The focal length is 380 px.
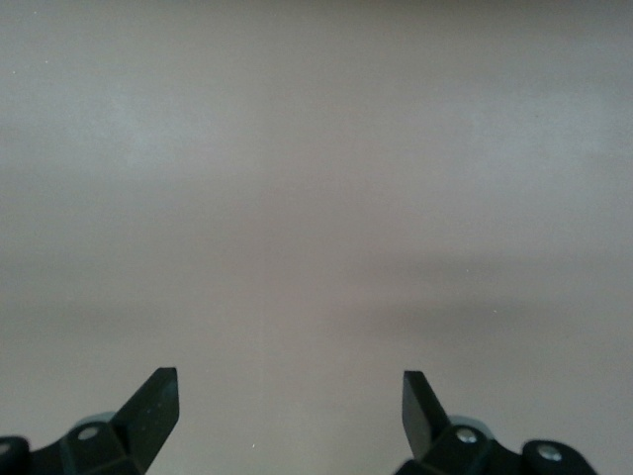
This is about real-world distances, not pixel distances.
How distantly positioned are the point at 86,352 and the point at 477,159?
2.085 ft

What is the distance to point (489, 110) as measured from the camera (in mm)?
534

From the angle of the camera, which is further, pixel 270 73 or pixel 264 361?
pixel 264 361

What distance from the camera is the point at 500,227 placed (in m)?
0.560

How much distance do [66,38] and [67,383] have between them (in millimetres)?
486

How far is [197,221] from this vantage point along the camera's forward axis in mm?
538

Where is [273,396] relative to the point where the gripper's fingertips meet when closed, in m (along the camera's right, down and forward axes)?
(-0.059, 0.181, 0.421)

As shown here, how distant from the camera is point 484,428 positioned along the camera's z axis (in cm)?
61.0

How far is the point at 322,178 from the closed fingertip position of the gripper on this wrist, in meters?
0.401

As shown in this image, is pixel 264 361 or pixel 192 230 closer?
pixel 192 230

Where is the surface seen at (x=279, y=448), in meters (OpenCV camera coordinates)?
(-0.063, 0.331, 0.600)

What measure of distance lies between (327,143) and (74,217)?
368 mm

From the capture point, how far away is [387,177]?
54.2 cm

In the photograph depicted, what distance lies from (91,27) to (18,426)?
1.922ft

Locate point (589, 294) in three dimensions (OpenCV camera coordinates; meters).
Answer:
(0.416, 0.085, 0.582)

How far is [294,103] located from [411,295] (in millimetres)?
323

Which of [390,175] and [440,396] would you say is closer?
[390,175]

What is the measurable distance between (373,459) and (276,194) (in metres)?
0.448

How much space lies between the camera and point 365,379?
58.7 cm

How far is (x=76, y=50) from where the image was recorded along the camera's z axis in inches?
19.61

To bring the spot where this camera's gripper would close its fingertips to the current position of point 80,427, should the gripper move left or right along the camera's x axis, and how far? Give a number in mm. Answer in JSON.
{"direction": "left", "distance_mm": 61}

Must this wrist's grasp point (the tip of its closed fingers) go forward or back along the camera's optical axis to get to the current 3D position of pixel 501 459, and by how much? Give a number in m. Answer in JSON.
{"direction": "back", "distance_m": 0.063}

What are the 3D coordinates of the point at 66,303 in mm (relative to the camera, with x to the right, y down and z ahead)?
(-365, 93, 549)

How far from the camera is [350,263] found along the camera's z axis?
1.831 feet

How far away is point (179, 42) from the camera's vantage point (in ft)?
1.647
